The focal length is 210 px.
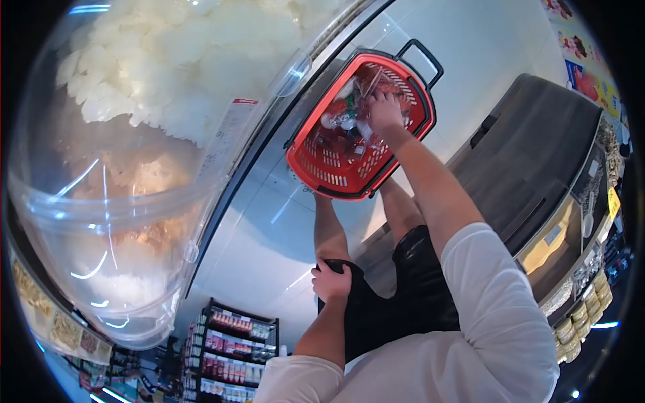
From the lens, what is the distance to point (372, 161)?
28.27 inches

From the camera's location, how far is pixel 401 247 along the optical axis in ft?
1.873

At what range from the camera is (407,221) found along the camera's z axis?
0.627 metres

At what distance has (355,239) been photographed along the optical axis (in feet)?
4.268

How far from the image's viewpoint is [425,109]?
0.524 m

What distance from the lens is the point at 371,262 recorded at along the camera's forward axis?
1207 mm

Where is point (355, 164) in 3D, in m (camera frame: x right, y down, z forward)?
(0.132, -0.158, 0.794)

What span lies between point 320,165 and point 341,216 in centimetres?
47.7

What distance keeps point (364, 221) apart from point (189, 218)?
1.055 meters

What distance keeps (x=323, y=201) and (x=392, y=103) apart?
0.539 m

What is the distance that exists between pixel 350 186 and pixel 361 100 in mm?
301

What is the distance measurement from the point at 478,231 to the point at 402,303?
38.1 centimetres

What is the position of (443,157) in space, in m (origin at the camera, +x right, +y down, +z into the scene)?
(0.684, -0.267, 0.997)

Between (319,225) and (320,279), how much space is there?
0.939ft

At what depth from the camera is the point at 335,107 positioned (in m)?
0.625

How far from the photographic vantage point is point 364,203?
1.174m

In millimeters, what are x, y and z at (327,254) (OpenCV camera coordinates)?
(19, 158, 650)

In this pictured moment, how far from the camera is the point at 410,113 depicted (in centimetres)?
60.5
